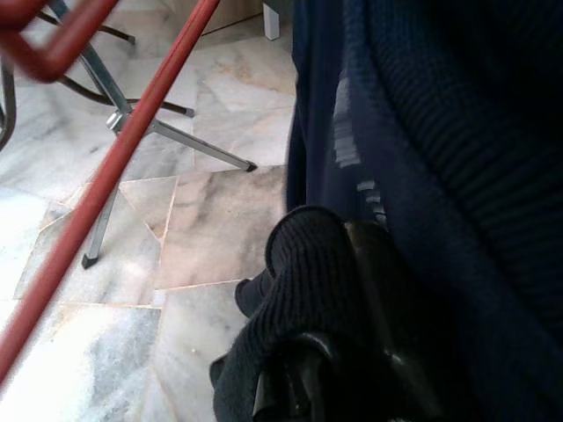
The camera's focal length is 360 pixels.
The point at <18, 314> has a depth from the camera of 134 millimeters.
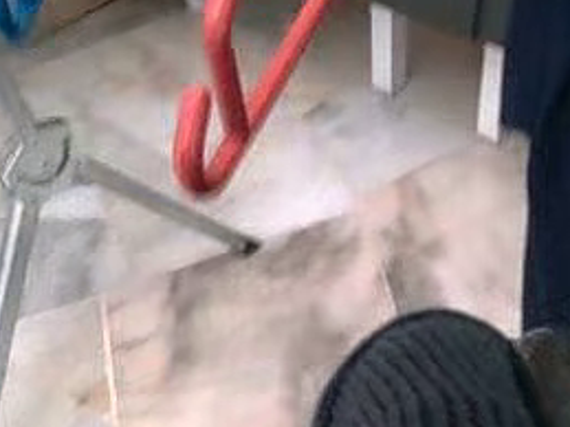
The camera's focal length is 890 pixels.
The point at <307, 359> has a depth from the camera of 1041 millimeters.
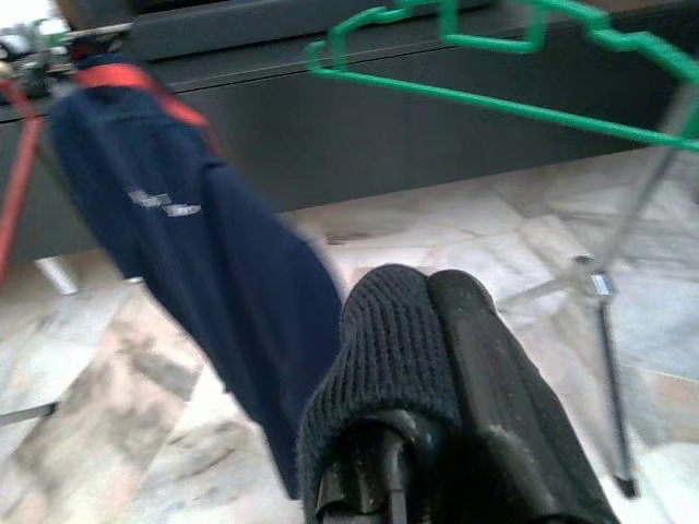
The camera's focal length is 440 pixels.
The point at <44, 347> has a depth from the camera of 1135 millimeters.
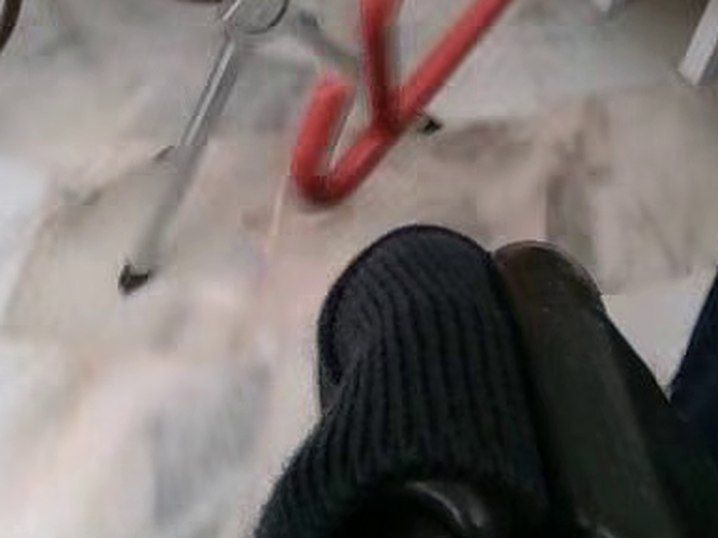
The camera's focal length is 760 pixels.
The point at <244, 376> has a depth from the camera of 870 millimeters.
